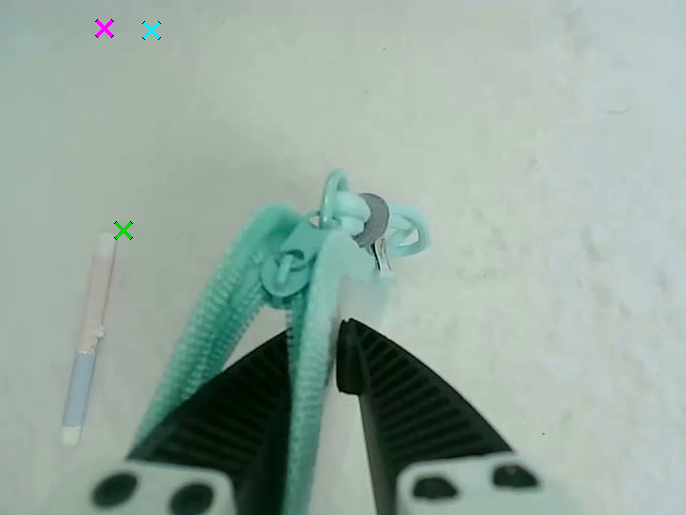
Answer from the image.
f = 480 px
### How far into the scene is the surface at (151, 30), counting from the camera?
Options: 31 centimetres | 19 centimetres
31 centimetres

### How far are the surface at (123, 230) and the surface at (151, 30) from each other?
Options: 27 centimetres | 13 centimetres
13 centimetres

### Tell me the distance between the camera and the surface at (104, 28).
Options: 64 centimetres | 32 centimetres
32 centimetres

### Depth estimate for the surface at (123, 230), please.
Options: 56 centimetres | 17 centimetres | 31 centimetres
31 centimetres

